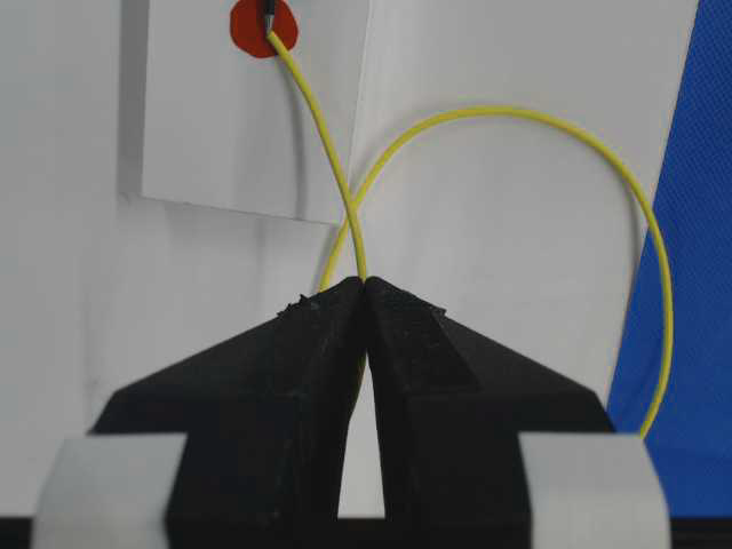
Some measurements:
Query: Tell me which of the surface at (340,34) and the surface at (530,517) sits nearer to the lens.
Result: The surface at (530,517).
Query: Point to a white board.
Result: (515,229)
Query: From this vantage point, how far off is the surface at (614,44)? Roughly is fine.
Result: 205 millimeters.
